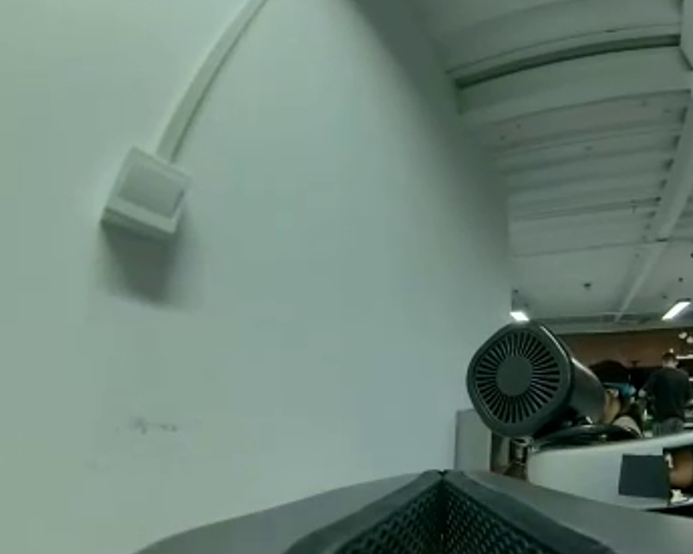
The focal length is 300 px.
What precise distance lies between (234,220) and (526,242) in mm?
3017

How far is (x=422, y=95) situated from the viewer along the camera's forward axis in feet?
3.410

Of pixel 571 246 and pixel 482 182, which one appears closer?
pixel 482 182

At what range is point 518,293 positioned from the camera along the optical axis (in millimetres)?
4067

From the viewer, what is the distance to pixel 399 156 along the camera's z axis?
2.836 feet

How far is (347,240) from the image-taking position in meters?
0.656

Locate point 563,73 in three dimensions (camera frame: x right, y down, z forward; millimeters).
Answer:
(891, -982, 1036)

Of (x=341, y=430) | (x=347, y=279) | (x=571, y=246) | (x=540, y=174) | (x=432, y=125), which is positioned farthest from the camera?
(x=571, y=246)

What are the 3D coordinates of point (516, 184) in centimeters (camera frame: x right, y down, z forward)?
(122.6, -74.3, 201.1)

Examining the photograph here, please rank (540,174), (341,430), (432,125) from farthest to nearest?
(540,174) > (432,125) > (341,430)

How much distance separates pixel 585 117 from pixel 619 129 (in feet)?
0.826

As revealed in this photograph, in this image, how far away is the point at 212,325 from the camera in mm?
424

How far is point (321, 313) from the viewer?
1.885 ft

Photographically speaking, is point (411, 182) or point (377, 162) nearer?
point (377, 162)

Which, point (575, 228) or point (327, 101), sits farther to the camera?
point (575, 228)

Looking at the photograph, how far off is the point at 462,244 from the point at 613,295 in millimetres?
4209

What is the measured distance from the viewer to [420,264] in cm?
88.7

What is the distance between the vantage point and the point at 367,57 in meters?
0.793

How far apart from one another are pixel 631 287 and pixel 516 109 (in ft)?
11.199

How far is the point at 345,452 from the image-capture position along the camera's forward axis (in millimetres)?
556

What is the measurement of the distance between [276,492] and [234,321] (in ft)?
0.916

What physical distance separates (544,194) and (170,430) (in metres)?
2.550

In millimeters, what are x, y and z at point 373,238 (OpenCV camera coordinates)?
(62, -91, 727)
